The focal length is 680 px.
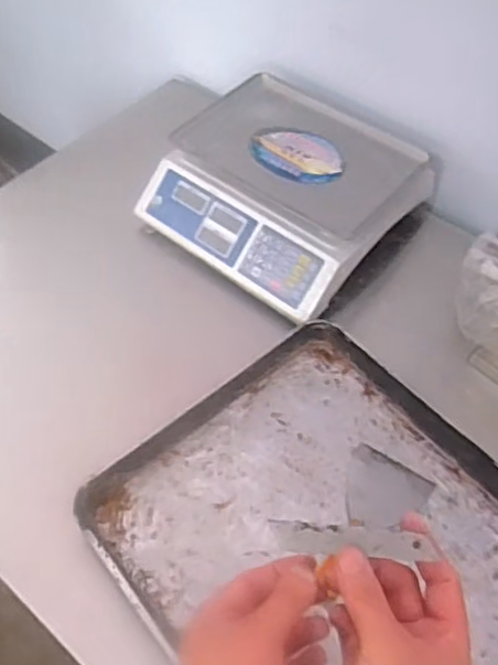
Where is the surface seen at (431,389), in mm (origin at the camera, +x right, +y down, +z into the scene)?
(265, 83, 994)

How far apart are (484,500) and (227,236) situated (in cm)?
48.2

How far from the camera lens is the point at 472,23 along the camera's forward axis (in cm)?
113.7

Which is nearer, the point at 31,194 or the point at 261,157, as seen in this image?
the point at 261,157

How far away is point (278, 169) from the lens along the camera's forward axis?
3.258ft

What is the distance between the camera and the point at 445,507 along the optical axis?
2.635 ft

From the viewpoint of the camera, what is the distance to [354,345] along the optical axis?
0.90 metres

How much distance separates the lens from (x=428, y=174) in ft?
3.28

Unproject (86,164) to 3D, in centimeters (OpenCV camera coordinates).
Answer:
(-28.0, -28.9, 115.9)

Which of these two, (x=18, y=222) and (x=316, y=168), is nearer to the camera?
(x=316, y=168)

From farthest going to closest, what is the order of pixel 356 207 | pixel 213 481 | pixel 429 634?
pixel 356 207, pixel 213 481, pixel 429 634

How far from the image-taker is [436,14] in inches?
46.66

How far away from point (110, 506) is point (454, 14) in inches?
38.60

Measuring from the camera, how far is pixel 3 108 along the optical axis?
2045 millimetres

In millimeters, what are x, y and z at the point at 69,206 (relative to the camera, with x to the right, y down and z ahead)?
(-297, -208, 1117)

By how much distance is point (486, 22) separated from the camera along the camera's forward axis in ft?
3.67

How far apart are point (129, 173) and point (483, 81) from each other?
2.086ft

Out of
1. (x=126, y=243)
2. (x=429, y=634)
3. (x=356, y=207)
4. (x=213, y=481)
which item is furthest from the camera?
(x=126, y=243)

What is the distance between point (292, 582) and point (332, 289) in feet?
1.82

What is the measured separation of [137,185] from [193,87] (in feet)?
0.93

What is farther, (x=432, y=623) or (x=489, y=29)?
(x=489, y=29)

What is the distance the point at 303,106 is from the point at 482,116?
36.1cm

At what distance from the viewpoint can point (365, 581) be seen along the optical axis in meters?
0.41
